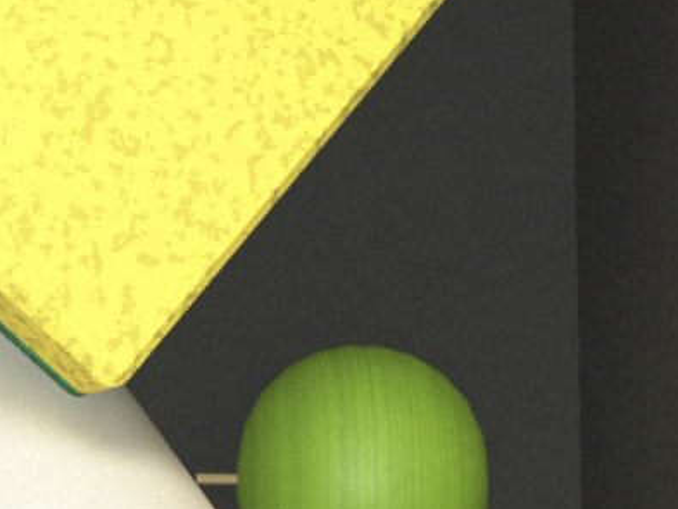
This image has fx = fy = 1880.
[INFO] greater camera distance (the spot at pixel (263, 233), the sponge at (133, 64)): The spot at pixel (263, 233).
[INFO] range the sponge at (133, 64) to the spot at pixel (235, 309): 7 inches.
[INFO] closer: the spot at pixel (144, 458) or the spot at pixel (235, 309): The spot at pixel (144, 458).
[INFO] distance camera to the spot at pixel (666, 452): 17 inches.
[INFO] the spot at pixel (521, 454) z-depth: 20 inches.
